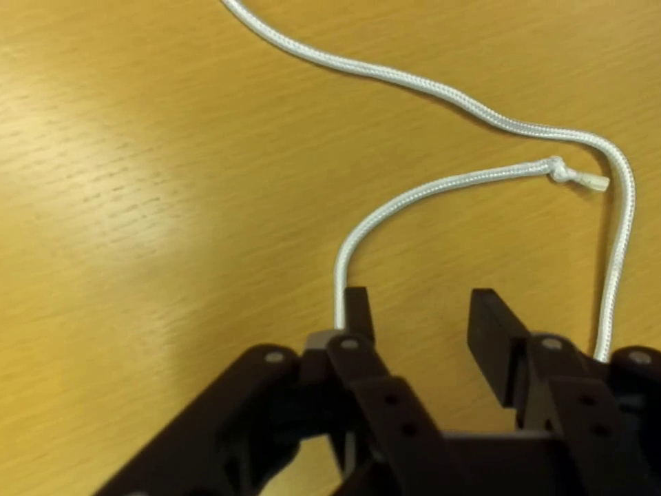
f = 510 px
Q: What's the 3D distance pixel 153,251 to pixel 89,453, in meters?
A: They're about 0.083 meters apart.
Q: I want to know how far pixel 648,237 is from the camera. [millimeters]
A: 266 millimeters from the camera.
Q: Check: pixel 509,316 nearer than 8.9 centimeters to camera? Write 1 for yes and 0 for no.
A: 0
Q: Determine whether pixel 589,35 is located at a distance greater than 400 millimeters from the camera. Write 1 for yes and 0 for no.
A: 0
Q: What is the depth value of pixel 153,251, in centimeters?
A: About 20.8 centimeters.
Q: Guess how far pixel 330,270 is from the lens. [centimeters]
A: Roughly 22.5 centimeters from the viewpoint.
